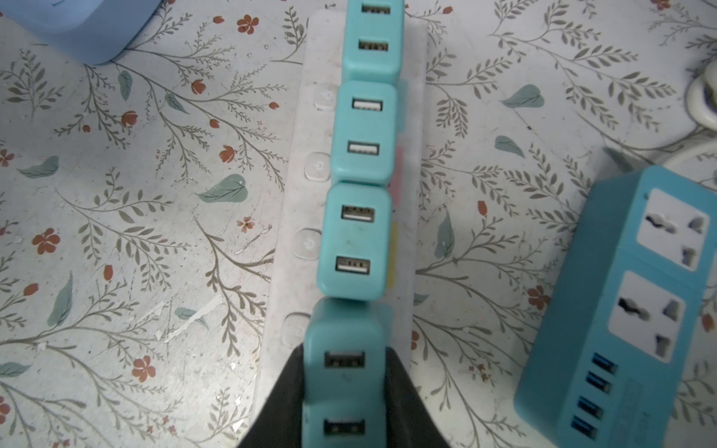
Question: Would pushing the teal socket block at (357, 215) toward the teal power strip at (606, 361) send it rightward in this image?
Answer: yes

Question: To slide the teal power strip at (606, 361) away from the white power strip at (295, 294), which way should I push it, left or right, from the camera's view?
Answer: right

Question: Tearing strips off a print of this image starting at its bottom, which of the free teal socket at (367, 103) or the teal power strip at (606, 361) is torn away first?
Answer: the teal power strip

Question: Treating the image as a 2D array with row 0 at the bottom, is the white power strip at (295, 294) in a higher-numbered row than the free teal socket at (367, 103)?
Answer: no

